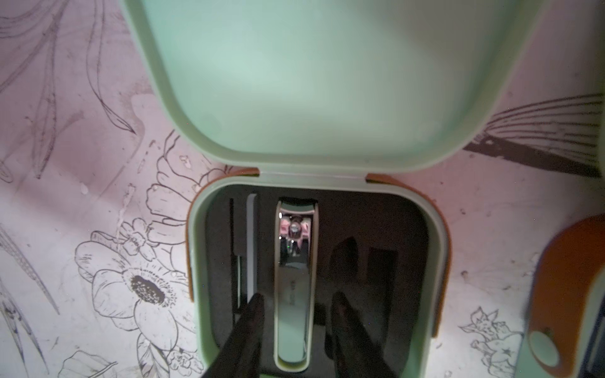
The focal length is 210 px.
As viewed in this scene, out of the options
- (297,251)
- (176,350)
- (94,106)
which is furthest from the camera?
(176,350)

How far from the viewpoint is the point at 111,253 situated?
0.128 metres

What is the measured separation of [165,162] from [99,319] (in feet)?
0.376

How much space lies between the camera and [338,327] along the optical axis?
80 millimetres

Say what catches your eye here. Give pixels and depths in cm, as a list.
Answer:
- bench (82, 98): 11.2 cm
- slim clipper (294, 255): 9.2 cm
- open mint case (196, 261): 9.8 cm

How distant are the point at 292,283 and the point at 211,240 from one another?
0.138 feet

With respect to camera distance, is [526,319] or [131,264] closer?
[526,319]

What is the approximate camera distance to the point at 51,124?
0.385 feet

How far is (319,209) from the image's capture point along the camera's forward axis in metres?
0.090

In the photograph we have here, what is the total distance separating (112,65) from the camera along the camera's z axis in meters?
0.106

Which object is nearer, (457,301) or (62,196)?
(457,301)

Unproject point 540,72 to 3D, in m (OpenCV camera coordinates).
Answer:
(0.095, -0.041, 0.083)

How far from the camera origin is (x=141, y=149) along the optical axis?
0.369ft

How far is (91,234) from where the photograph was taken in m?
0.127

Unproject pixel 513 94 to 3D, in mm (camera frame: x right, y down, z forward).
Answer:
(87, -34, 85)

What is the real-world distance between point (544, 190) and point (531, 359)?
73mm

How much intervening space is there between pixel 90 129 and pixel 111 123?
14 mm

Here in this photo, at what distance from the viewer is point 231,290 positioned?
10.5 cm
